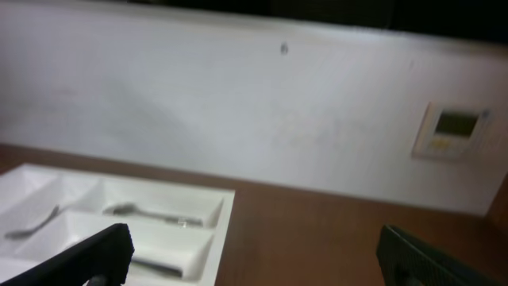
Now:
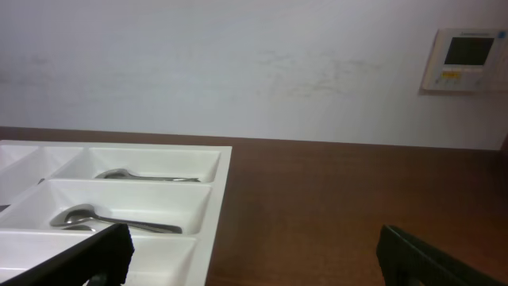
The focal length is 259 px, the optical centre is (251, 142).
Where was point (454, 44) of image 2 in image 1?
[442, 118]
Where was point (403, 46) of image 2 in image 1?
[398, 114]
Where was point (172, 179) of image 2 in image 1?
[177, 220]
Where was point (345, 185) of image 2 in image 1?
[337, 240]
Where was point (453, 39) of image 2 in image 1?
[442, 113]
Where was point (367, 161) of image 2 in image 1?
[359, 216]
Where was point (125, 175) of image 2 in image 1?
[133, 209]
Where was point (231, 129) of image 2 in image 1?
[234, 171]
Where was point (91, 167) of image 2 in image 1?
[103, 198]
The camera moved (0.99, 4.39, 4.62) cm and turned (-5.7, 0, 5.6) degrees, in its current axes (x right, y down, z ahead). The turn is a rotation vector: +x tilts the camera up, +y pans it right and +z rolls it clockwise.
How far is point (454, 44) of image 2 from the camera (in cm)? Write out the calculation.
In image 1: (442, 118)
Lens distortion: small
Without the rotation = (442, 118) rotated by (5.7, 0, -5.6) degrees = (441, 73)
Parallax in y = 73 − 44 = 29 px
Pixels from centre = 73 − 142 = -69 px
Depth = (focal length × move down − pixels from centre × move ahead) ÷ parallax = (259 × 4.39 − (-69) × 4.62) ÷ 29 = (1137.01 − (-318.78)) ÷ 29 = 1455.79 ÷ 29 = 50.2 cm
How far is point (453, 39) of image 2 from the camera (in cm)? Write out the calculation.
In image 1: (442, 113)
Lens distortion: small
Without the rotation = (442, 113) rotated by (5.7, 0, -5.6) degrees = (441, 68)
Parallax in y = 68 − 39 = 29 px
Pixels from centre = 68 − 142 = -74 px
Depth = (focal length × move down − pixels from centre × move ahead) ÷ parallax = (259 × 4.39 − (-74) × 4.62) ÷ 29 = (1137.01 − (-341.88)) ÷ 29 = 1478.89 ÷ 29 = 51.0 cm
